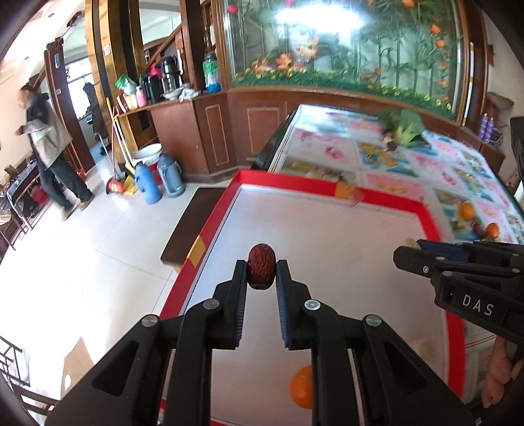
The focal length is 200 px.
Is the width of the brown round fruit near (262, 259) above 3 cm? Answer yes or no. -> no
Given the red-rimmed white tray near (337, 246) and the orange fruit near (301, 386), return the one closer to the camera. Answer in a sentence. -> Of the red-rimmed white tray near (337, 246) and the orange fruit near (301, 386), the lower depth value goes to the orange fruit.
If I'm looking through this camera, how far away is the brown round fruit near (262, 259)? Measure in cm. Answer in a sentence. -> Looking through the camera, the brown round fruit near (262, 259) is about 10.4 cm away.
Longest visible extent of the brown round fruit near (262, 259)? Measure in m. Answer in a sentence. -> Lengthwise, the brown round fruit near (262, 259) comes in at around 0.026 m.
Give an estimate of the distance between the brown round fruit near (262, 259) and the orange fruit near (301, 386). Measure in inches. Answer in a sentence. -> Measured point to point, the brown round fruit near (262, 259) and the orange fruit near (301, 386) are 3.2 in apart.
